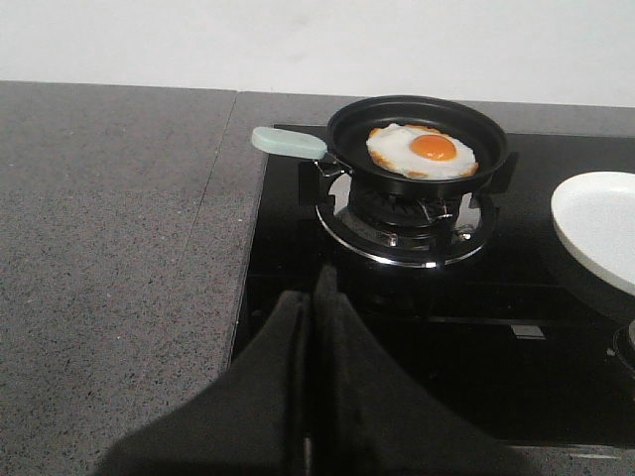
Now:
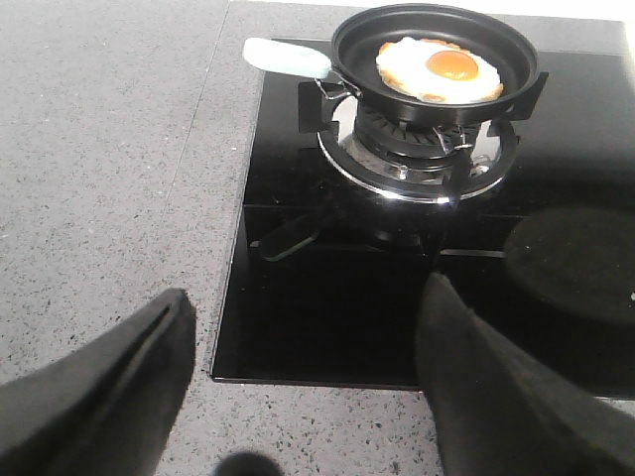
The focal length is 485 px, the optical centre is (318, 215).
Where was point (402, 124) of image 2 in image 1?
[391, 197]
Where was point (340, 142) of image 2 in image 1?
[336, 213]
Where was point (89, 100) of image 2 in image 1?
[110, 179]
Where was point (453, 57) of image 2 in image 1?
[434, 140]
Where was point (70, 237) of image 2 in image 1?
[90, 301]
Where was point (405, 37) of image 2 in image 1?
[391, 123]
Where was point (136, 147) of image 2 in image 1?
[151, 220]
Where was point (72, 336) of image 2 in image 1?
[90, 392]
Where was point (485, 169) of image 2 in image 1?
[468, 236]
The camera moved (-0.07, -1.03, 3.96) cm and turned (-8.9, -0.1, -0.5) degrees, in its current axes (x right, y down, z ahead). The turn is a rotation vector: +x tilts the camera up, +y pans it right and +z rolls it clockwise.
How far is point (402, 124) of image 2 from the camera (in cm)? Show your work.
Same point in image 1: (391, 197)
Lens distortion: small
With the camera's turn undone = (391, 197) rotated by (8.9, 0.1, 0.5) degrees = (394, 121)
Disparity in x = 394 − 402 = -8 px, too small to triangulate
Estimated depth ≈ 39.8 cm
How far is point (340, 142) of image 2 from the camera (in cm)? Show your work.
Same point in image 1: (336, 213)
Lens distortion: small
With the camera's turn undone = (336, 213) rotated by (8.9, 0.1, 0.5) degrees = (337, 137)
Disparity in y = 137 − 142 = -5 px, too small to triangulate
Estimated depth ≈ 42.9 cm
